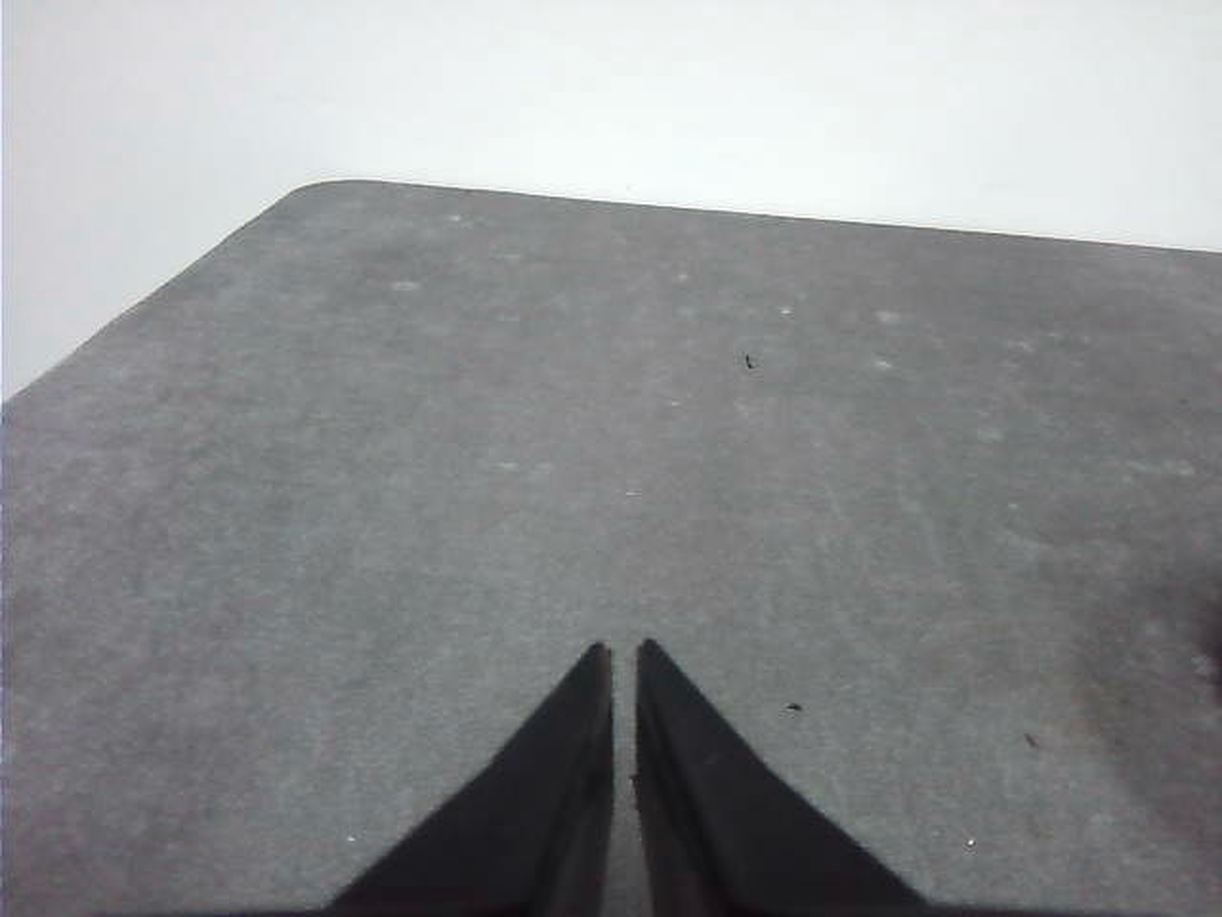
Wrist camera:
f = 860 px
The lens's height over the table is 0.213 m.
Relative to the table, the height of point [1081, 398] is 0.000 m.
